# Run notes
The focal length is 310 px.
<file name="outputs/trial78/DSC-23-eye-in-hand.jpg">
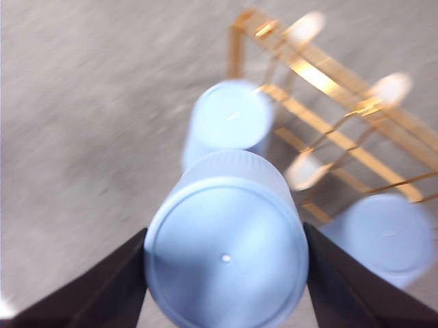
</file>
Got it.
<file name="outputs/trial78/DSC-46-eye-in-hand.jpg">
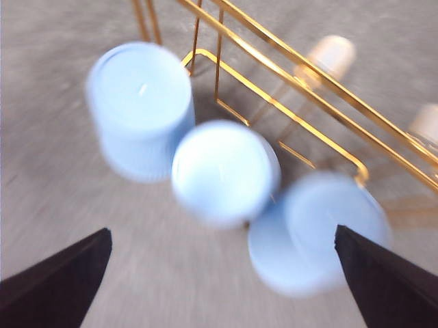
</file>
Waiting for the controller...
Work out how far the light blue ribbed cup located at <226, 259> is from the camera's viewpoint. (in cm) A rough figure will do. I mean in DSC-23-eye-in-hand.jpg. ~11 cm
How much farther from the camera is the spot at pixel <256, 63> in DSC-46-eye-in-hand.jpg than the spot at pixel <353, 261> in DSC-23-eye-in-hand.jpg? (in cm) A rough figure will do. 25 cm
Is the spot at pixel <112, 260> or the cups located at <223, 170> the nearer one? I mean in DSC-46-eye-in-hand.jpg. the cups located at <223, 170>
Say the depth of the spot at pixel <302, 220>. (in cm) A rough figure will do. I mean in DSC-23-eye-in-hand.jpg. ~35 cm
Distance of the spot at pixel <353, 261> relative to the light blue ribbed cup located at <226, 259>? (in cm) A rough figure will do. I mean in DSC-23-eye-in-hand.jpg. ~4 cm
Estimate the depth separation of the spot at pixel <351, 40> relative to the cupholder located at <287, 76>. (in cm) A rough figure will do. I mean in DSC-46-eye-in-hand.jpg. ~20 cm
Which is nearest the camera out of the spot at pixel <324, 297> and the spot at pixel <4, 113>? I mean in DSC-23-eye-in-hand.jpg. the spot at pixel <324, 297>
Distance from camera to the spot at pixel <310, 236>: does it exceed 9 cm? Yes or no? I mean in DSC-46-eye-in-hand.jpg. yes
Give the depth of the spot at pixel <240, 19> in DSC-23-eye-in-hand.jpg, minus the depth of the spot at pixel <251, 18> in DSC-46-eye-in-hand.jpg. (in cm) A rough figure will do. -13 cm
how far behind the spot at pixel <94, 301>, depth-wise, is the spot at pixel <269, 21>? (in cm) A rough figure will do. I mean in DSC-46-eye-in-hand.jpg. ~6 cm
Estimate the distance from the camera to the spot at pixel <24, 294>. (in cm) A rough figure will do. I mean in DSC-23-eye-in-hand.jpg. ~34 cm
